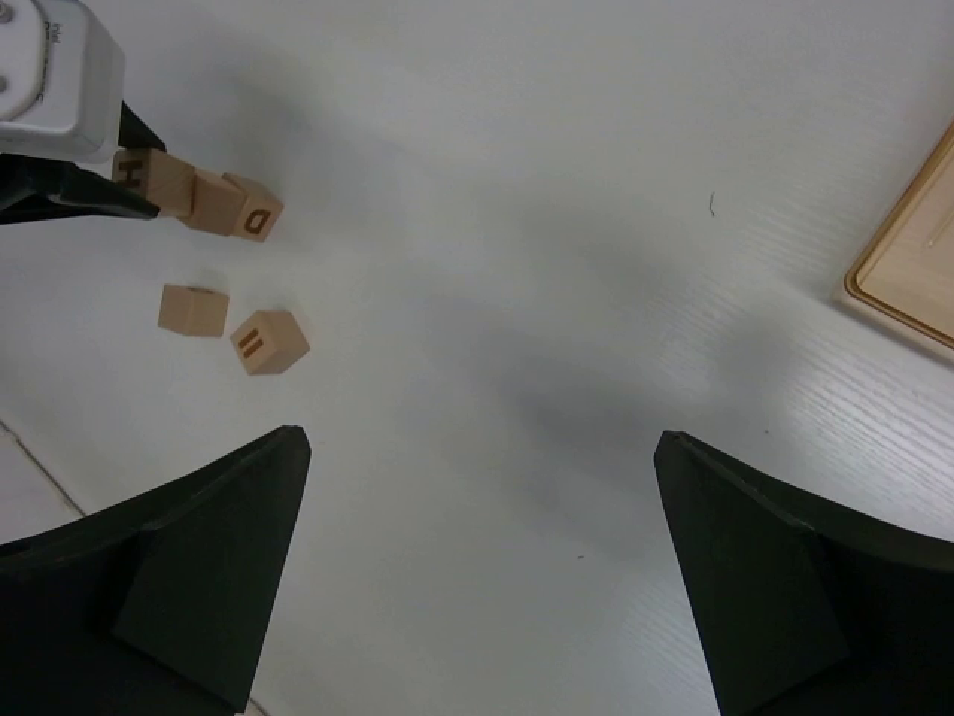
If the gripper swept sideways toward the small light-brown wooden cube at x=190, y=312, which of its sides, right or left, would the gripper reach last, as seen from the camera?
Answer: left
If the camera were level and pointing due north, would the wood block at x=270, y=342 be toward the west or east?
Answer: west
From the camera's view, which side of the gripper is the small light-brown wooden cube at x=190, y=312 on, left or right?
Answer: left
